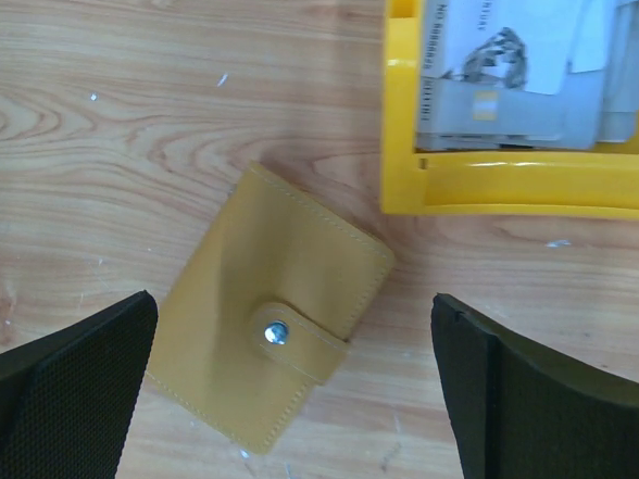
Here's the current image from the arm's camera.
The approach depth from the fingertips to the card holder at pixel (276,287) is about 2.9 cm.
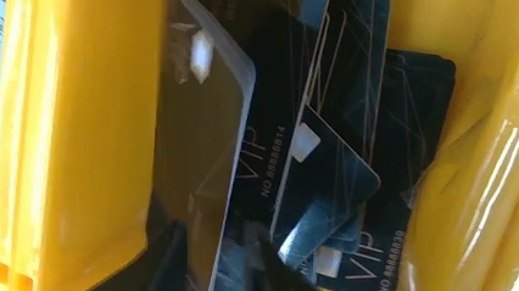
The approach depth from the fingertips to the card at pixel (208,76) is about 4.2 cm.
